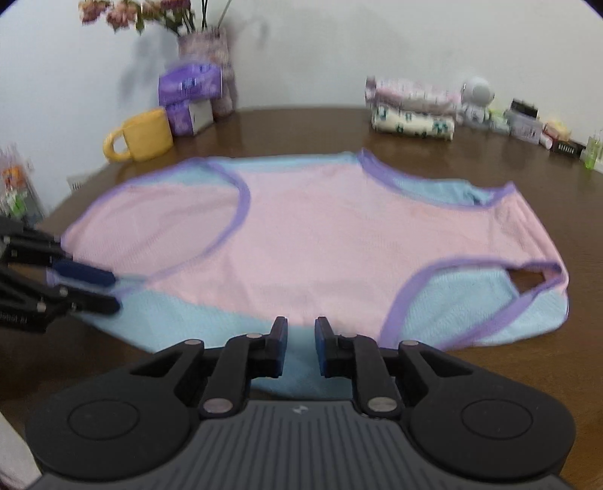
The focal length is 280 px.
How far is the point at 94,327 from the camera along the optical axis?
17.4 centimetres

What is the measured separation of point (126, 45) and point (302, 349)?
1000 mm

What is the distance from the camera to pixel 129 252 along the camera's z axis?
23.9 centimetres

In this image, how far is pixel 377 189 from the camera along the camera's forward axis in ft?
0.956

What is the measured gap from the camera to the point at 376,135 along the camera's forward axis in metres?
0.444

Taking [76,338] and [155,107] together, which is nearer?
[76,338]

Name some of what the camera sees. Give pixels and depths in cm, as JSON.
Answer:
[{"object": "yellow mug", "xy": [143, 134], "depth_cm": 42.3}]

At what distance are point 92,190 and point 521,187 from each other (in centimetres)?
68.3

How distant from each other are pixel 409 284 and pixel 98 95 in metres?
1.116

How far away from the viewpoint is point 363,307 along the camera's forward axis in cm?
18.0

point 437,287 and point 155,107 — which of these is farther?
point 155,107

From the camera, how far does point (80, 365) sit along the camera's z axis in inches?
5.82

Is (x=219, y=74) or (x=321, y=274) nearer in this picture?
(x=321, y=274)

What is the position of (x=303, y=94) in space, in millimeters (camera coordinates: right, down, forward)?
(4, -420, 653)

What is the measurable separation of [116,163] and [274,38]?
0.489 m

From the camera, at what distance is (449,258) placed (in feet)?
0.671

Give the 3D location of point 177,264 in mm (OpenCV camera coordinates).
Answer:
(-104, 9, 221)

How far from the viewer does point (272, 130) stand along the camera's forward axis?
48.8 centimetres
